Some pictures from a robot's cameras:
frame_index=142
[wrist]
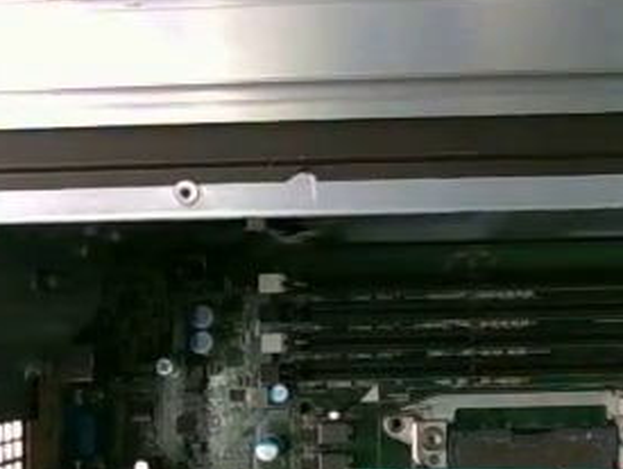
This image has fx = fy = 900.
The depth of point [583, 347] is 30.5 cm.
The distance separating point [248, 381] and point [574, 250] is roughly 12.5 cm.
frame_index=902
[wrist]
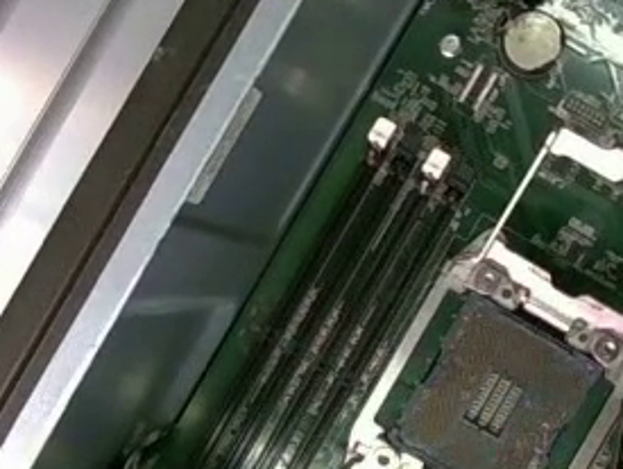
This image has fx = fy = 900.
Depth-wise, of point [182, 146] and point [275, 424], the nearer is point [182, 146].
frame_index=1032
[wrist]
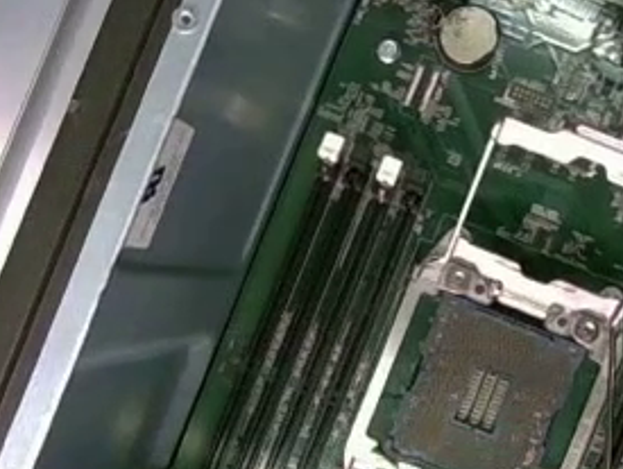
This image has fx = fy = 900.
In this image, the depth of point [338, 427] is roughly 30.6 cm.
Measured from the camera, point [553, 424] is 29.4 cm away.
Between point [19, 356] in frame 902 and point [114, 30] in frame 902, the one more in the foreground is point [19, 356] in frame 902.
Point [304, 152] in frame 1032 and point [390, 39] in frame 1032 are 4.9 cm apart.
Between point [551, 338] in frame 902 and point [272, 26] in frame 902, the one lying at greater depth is point [551, 338] in frame 902.
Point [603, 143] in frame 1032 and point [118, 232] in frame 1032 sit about 18.9 cm from each other.
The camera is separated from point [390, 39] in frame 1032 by 31.2 cm.
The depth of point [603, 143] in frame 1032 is 29.7 cm.
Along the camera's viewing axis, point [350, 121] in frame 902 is 31.1 cm out.
